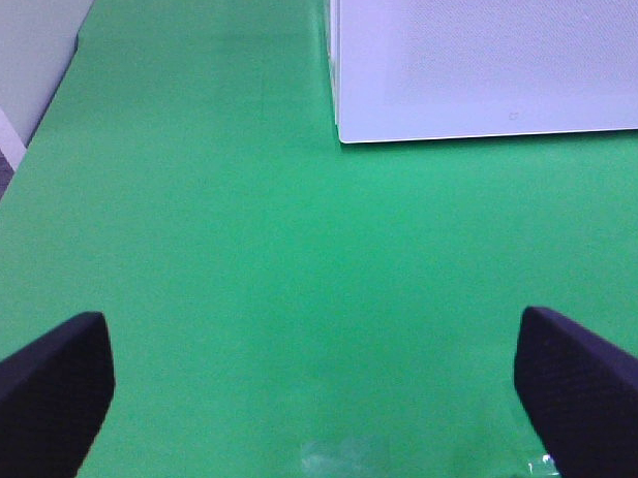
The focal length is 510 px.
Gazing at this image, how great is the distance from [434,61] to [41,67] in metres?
0.508

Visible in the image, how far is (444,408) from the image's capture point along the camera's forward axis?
0.365m

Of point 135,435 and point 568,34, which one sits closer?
point 135,435

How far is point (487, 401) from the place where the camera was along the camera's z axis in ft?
1.204

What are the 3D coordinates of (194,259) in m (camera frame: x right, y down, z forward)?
(-0.112, 0.019, 0.464)

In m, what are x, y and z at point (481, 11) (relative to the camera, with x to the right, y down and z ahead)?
(0.141, -0.197, 0.437)

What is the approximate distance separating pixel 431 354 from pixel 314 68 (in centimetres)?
42.0

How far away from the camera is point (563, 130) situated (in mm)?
538

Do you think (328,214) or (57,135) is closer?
(328,214)

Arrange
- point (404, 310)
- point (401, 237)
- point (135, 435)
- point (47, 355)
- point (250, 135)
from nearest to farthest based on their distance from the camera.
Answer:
point (47, 355) < point (135, 435) < point (404, 310) < point (401, 237) < point (250, 135)

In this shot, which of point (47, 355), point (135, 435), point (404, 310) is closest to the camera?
point (47, 355)

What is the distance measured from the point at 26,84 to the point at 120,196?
0.237 metres

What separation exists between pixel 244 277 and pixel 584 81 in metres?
0.375

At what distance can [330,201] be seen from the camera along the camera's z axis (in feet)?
1.648

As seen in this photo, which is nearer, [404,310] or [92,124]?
[404,310]

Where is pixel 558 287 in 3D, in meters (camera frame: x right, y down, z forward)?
(0.196, 0.039, 0.425)

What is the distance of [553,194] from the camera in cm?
49.3

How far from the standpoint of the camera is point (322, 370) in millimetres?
388

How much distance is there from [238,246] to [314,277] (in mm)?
80

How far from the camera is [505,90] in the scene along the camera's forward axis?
0.498 meters

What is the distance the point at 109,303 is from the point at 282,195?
0.187 meters

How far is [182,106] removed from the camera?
62.0cm

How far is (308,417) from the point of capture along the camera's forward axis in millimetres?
366
